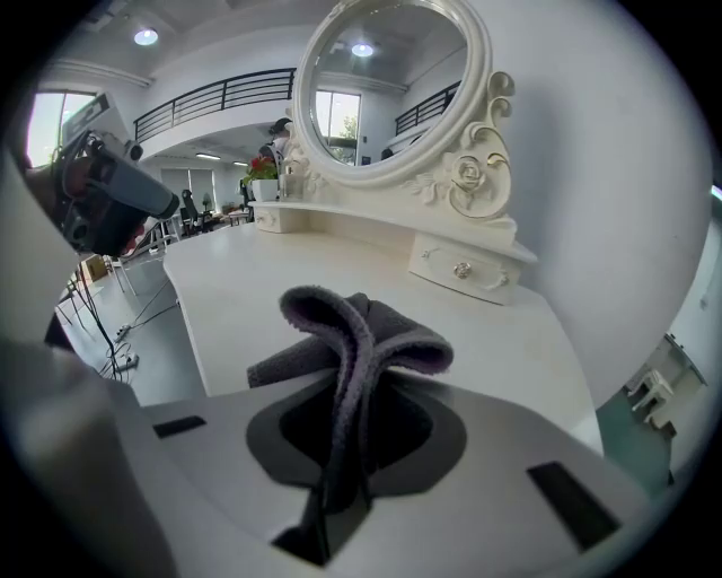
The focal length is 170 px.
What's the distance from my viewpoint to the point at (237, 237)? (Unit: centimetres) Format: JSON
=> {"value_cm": 43.7}
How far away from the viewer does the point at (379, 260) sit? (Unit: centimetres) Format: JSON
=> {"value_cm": 34.0}
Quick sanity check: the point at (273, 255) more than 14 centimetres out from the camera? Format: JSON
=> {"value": true}
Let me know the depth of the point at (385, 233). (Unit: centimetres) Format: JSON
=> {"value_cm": 40.4}
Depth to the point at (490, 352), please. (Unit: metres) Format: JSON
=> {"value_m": 0.151}
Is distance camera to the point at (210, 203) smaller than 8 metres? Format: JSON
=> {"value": true}
